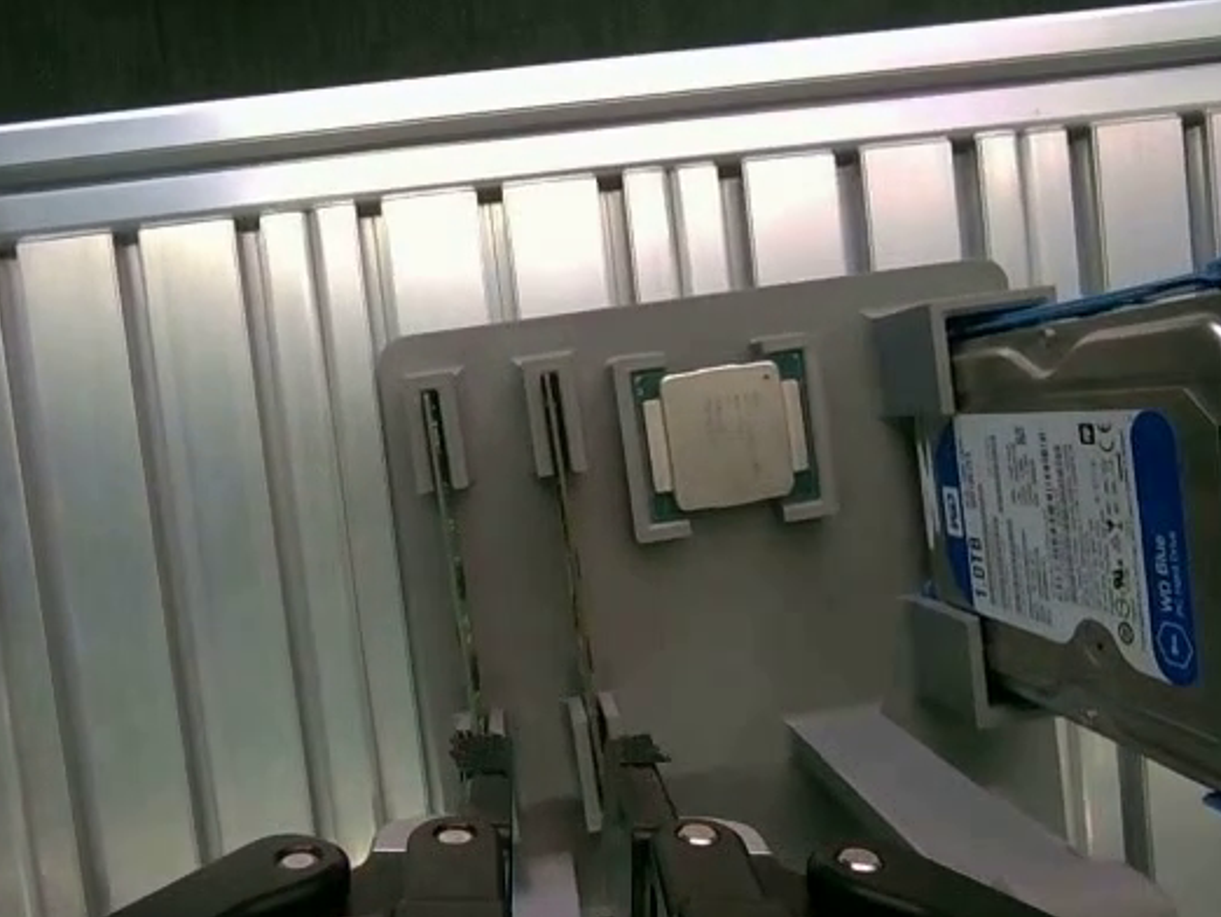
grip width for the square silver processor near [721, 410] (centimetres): 4
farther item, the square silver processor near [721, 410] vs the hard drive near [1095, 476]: square silver processor
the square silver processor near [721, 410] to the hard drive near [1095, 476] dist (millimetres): 105
